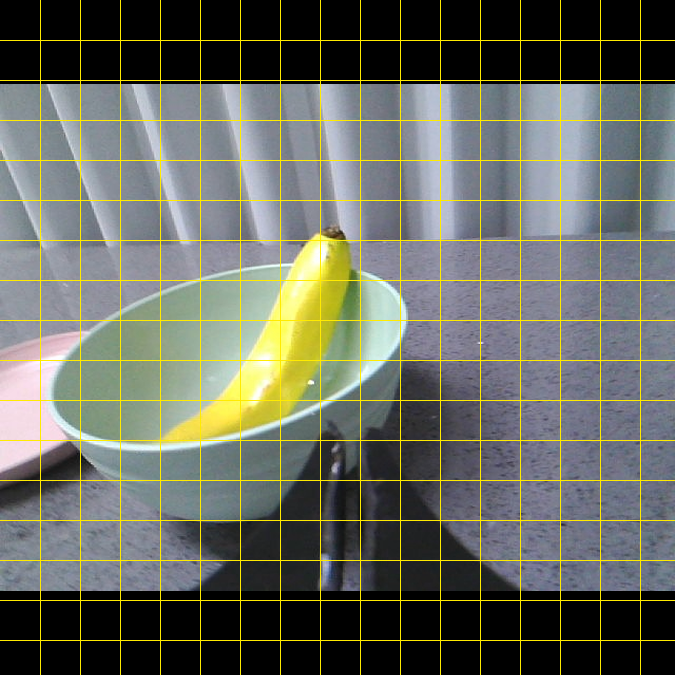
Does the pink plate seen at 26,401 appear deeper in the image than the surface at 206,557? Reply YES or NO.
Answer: YES.
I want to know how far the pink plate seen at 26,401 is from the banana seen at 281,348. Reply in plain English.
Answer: Roughly 25.9 cm.
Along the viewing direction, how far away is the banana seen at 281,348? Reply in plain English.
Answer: About 32.8 cm from the camera.
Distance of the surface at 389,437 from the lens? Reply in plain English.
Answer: The surface at 389,437 sits about 33.9 cm away.
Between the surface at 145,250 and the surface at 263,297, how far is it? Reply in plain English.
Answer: Around 49.7 cm, point to point.
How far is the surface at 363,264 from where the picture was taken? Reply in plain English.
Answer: I'd say 61.6 cm.
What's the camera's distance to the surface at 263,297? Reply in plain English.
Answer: It's roughly 38.0 cm from the lens.
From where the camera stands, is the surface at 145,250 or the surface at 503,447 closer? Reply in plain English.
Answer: Closer: the surface at 503,447
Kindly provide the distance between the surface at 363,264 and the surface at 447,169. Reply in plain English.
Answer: Close to 14.8 cm.
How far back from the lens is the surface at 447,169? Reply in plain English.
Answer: About 61.0 cm.
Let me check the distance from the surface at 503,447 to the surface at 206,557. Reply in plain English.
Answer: It comes to 18.2 cm.
